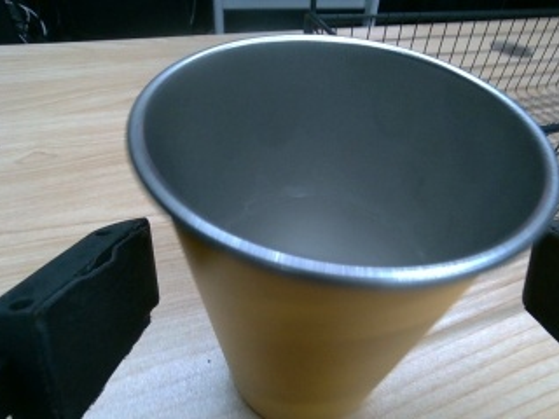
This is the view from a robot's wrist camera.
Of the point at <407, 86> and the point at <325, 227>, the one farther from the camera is the point at <325, 227>.
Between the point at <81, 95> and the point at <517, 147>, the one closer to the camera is the point at <517, 147>.
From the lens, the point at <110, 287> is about 2.8 in away.
